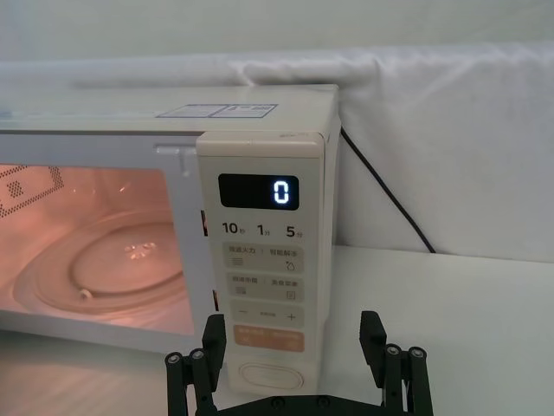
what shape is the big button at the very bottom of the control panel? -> a rounded oval
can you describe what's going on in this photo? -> a white microwave sits on a white surface with its door open and its inside lit up in a warm glow. its control panel faces the camera, and a black cord runs down behind it on the right. two black gripper fingers poke in from the bottom edge.
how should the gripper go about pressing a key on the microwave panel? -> close the fingers and push the key gently straight in with the tips, so the microwave doesn't slide back.
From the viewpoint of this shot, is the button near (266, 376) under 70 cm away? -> yes
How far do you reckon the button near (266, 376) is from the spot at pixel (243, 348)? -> 3.6 cm
